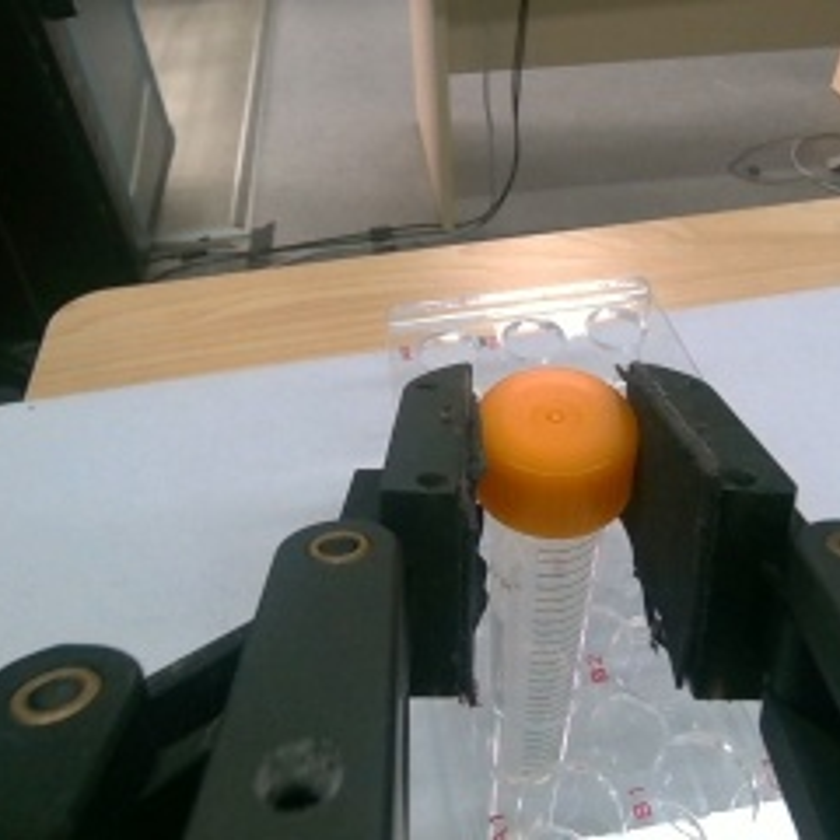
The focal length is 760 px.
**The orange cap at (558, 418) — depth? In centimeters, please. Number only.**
9.7

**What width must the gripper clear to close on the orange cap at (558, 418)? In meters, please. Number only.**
0.019

